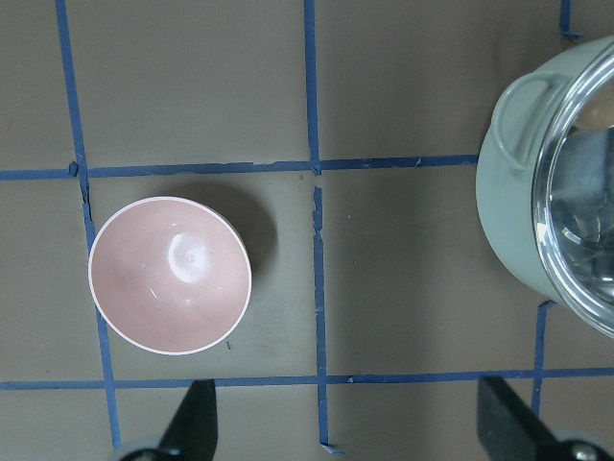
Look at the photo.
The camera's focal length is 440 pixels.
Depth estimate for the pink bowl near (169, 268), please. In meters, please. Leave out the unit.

0.462

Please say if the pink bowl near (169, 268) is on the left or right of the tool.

left

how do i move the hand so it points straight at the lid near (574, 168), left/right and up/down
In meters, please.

right: 0.226, then up: 0.087

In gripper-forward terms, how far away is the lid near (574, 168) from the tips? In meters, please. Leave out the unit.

0.256

